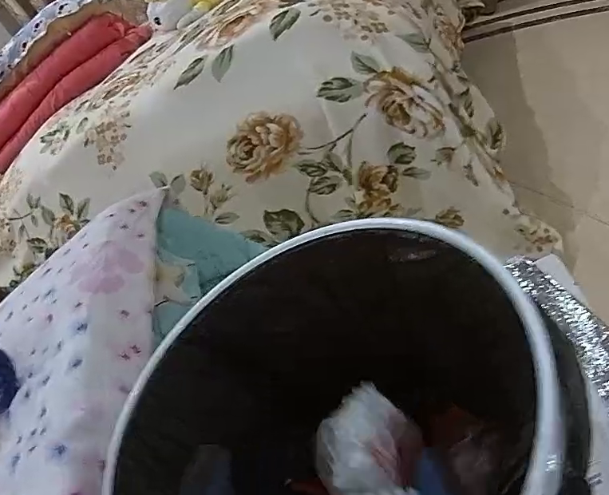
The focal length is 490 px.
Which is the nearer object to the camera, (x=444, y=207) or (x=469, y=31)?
(x=444, y=207)

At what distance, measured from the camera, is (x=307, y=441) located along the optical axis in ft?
0.948

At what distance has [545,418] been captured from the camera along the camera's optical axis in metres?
0.121

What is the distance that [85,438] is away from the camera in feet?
0.693

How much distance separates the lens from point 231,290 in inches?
10.05

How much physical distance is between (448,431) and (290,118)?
24.83 inches

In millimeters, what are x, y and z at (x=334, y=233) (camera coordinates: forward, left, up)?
(236, -14, 7)

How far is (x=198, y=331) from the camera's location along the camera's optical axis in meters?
0.255

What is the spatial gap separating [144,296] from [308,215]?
61.5 cm

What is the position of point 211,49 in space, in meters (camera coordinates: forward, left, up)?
(0.829, 0.165, 0.362)

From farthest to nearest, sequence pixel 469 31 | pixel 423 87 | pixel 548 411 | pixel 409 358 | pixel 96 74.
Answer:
pixel 469 31 → pixel 96 74 → pixel 423 87 → pixel 409 358 → pixel 548 411

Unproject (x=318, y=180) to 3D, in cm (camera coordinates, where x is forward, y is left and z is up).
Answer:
(86.2, -2.5, 11.8)

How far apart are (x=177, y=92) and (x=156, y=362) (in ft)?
2.397

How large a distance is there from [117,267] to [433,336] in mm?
225

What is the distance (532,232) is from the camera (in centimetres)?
71.7

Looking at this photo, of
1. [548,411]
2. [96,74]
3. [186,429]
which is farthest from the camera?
[96,74]

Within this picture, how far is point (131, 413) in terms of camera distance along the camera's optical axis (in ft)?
0.747

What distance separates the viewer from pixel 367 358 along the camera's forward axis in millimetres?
274

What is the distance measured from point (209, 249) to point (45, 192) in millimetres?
852

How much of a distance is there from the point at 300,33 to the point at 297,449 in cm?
66.2

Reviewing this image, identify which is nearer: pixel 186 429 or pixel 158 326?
pixel 186 429

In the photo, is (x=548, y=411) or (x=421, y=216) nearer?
(x=548, y=411)

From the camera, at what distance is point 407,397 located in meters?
0.282
